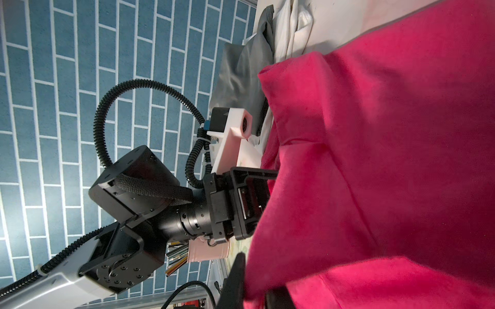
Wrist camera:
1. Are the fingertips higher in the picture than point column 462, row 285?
Yes.
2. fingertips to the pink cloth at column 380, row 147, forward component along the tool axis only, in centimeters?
Around 5 centimeters forward.
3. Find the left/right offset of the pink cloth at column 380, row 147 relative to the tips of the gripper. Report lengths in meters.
It comes to 0.09 meters right.
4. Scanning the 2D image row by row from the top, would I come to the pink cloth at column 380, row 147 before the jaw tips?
Yes.
